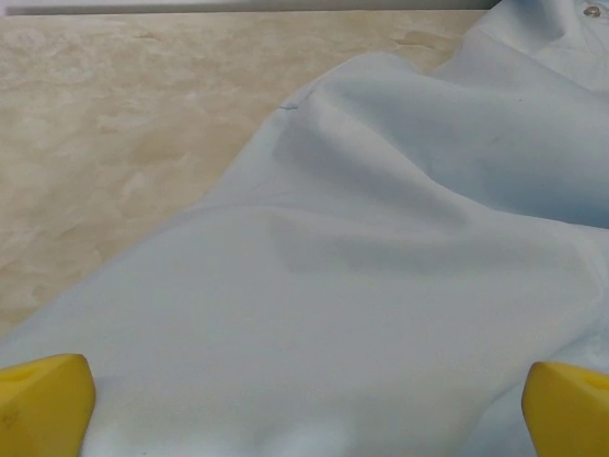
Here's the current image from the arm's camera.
Which has the larger depth value, the spot at (142,132) or the spot at (358,161)?
The spot at (142,132).

Which object has the greater depth, the spot at (530,346) or the spot at (2,184)?
The spot at (2,184).

Is the spot at (156,363) nearer than 0.088 m to the camera or not? Reply YES or NO.
NO.

what is distance of the spot at (450,315) to the camera
No need to be exact.
~0.12 m.

